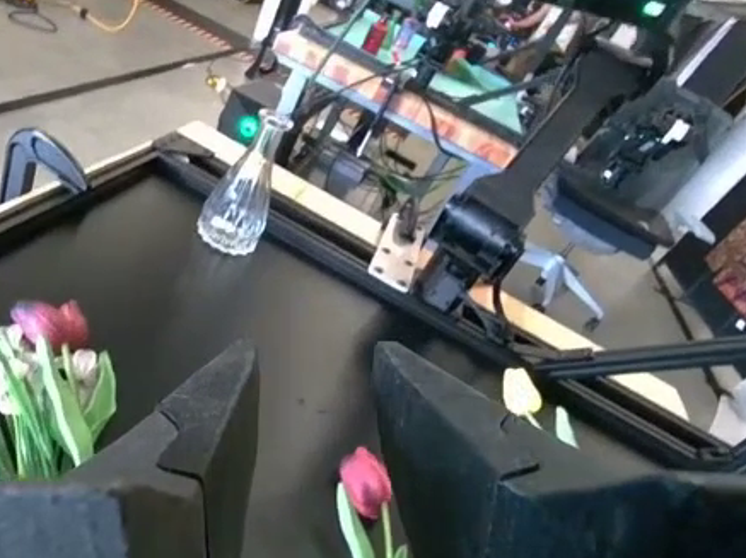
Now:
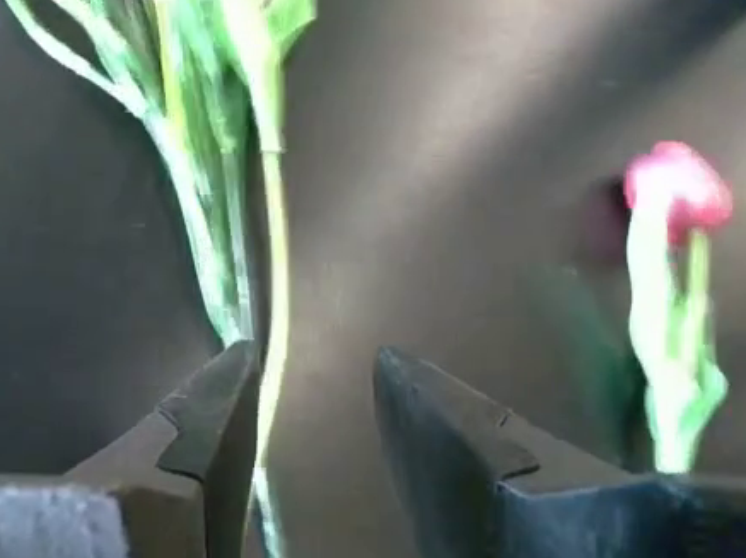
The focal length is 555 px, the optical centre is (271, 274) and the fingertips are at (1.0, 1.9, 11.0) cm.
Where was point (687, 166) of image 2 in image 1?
[366, 461]
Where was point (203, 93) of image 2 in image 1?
[43, 470]
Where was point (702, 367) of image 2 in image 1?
out of view
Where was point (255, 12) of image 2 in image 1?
[76, 413]
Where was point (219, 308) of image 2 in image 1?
out of view
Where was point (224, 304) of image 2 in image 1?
out of view
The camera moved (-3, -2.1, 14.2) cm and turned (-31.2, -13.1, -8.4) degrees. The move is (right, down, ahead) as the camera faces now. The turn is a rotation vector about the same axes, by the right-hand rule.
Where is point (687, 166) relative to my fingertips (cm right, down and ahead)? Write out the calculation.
Match in image 1: (366, 461)
Lens distortion: small
With the camera's turn undone = (366, 461) rotated by (31.2, 13.1, 8.4) degrees = (494, 174)
Disparity in x = 494 - 687 = -193 px
Pixels from centre = 494 - 271 = 223 px
Depth = (focal length · move right - pixels from centre · move ahead) / disparity = (555 · (-3) - 223 · 14.2) / (-193) = (-1665 - 3166.6) / (-193) = -4831.6 / (-193) = 25.0 cm
Right of the camera ≈ 19.0 cm
Down from the camera ≈ -4.9 cm
From the fingertips = (right, down, depth) - fingertips = (19.0, -4.9, 25.0) - (1.0, 1.9, 11.0) = (18.0, -6.8, 14.0) cm
Is that point where the fingertips would close? no
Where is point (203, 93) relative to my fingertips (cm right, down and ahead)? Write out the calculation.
Match in image 1: (43, 470)
Lens distortion: small, but there's too little parallax to triangulate reliably
Estimated depth ≈ 19.1 cm
Right of the camera = (x - centre x) · depth / focal length = (203 - 271) · 19.1 / 555 = -2.3 cm
Down from the camera = (y - centre y) · depth / focal length = (93 - 274) · 19.1 / 555 = -6.2 cm
From the fingertips = (right, down, depth) - fingertips = (-2.3, -6.2, 19.1) - (1.0, 1.9, 11.0) = (-3.3, -8.1, 8.1) cm
Is that point where the fingertips would close? no
